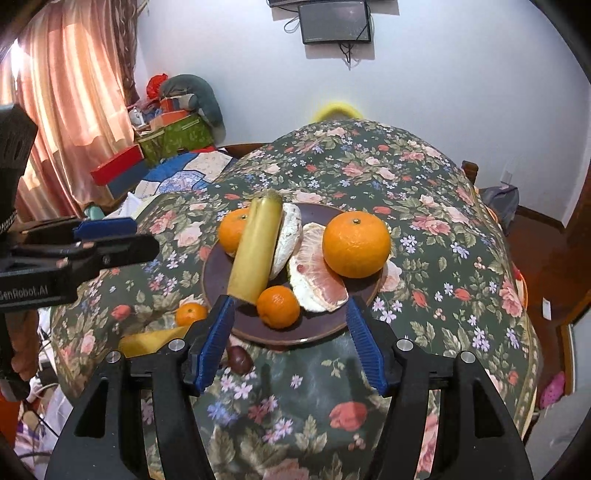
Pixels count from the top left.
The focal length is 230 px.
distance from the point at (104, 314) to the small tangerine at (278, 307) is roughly 22.7cm
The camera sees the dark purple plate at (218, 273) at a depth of 24.9cm.
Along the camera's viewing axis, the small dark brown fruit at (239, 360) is 16.8cm out.
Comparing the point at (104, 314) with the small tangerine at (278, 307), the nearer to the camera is the small tangerine at (278, 307).
